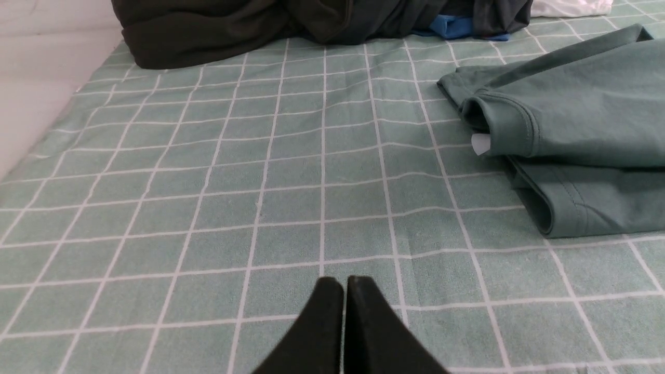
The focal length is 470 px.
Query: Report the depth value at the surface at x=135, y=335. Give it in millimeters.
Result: about 274 mm
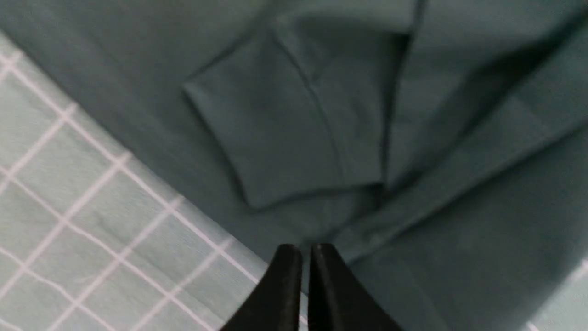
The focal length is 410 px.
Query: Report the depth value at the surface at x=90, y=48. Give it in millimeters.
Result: about 214 mm
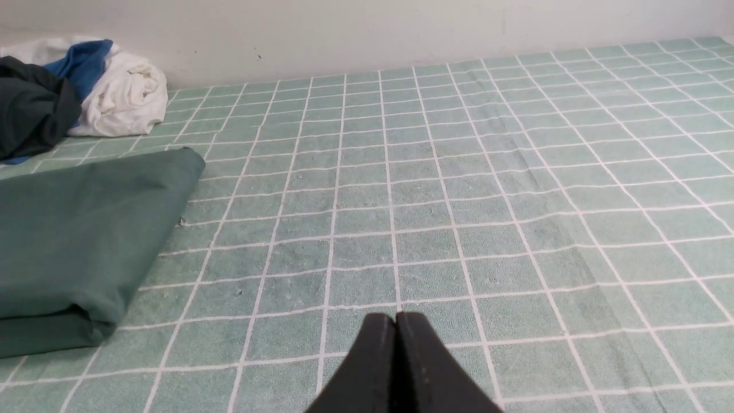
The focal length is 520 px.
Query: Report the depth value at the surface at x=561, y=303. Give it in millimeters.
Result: about 330 mm
